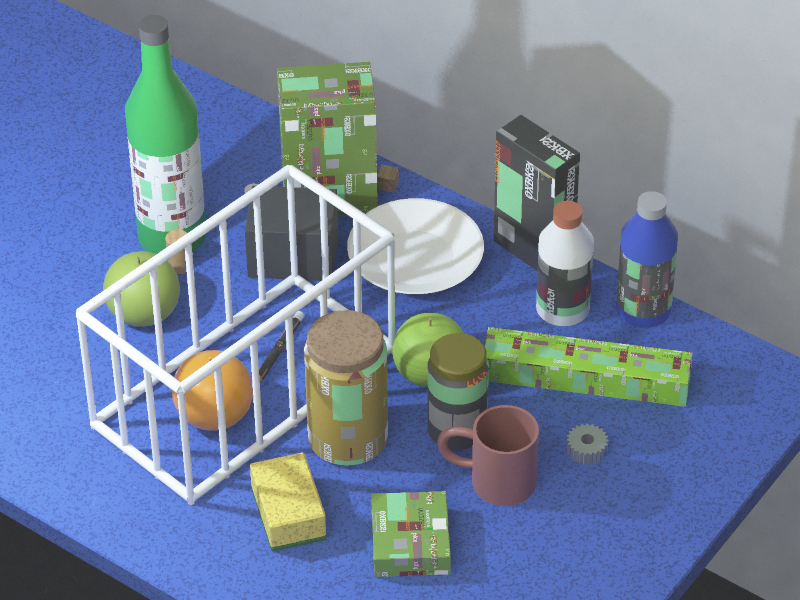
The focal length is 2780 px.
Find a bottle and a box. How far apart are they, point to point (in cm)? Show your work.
Bottle: at (647, 264), depth ≈ 290.9 cm
Box: at (588, 366), depth ≈ 288.8 cm
Offset in the image plane ≈ 12.3 cm
Depth offset = 290.9 − 288.8 = 2.1 cm
Straight-line distance = √(offset in the image plane² + depth offset²) = √(12.3² + 2.1²) = 12.5 cm
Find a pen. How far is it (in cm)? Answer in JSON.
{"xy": [278, 347], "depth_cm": 294.6}
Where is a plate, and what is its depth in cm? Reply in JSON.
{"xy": [422, 246], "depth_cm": 306.0}
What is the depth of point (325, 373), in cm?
274.8
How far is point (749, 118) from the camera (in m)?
3.231
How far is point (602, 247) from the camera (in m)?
3.531
